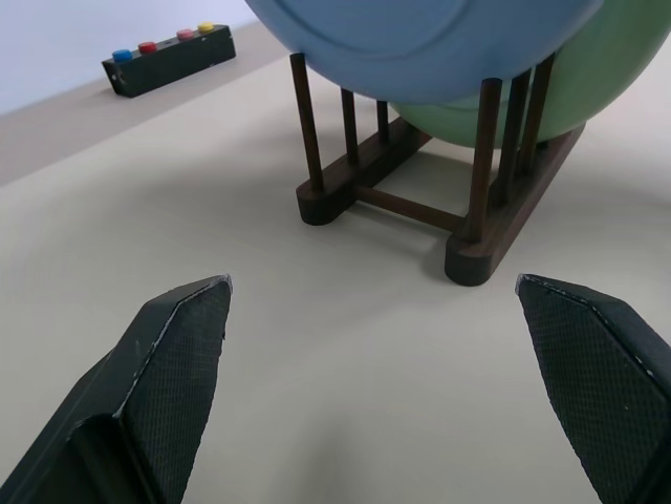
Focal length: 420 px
measured depth of the rails seen at x=419, y=206: 24.7 centimeters
camera range to the spot at x=466, y=70: 17.4 centimeters
spatial distance the spot at x=367, y=476 to the spot at x=116, y=63: 55.7 centimeters
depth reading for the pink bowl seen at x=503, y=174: not in the image
